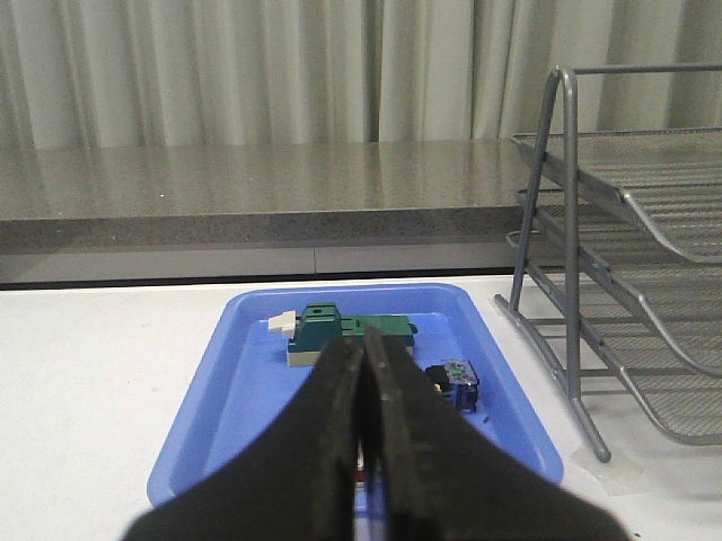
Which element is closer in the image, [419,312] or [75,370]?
[75,370]

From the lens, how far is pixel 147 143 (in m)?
1.250

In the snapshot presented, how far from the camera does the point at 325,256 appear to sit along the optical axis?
2.398 ft

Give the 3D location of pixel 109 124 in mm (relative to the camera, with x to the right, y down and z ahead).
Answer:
(-542, -260, 1198)

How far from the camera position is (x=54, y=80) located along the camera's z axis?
46.39 inches

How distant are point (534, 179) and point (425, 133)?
74.1cm

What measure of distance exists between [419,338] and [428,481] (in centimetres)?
52.0

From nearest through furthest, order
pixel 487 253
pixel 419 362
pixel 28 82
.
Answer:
pixel 419 362 → pixel 487 253 → pixel 28 82

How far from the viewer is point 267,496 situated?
63mm

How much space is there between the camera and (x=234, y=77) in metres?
1.176

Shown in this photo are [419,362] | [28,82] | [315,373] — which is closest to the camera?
[315,373]

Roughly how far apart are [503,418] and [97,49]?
1109mm

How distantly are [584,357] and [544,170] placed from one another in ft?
0.575

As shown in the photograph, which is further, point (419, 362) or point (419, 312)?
point (419, 312)

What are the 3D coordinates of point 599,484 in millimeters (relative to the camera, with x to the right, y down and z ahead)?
(163, 164, 383)

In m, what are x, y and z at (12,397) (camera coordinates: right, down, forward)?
(-0.312, 0.136, 0.499)

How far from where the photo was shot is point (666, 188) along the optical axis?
0.506 m

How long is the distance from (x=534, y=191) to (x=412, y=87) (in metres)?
0.765

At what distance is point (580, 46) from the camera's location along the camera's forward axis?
3.948 ft

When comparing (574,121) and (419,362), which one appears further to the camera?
(419,362)

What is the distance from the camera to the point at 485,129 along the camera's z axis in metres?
1.237

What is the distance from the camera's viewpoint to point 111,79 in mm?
1176

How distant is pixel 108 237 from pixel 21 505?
1.272ft
